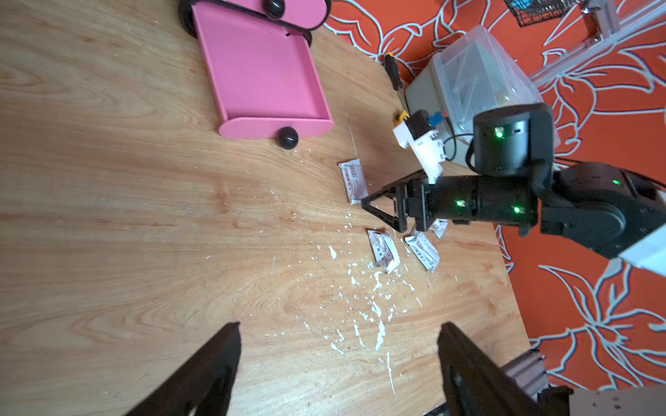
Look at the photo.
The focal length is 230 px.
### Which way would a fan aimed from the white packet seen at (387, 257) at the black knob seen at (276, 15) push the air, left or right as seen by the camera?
left

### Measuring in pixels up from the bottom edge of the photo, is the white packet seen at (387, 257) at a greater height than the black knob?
no

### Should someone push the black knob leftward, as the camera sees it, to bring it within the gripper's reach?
no

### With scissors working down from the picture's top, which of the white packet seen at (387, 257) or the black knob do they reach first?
the black knob

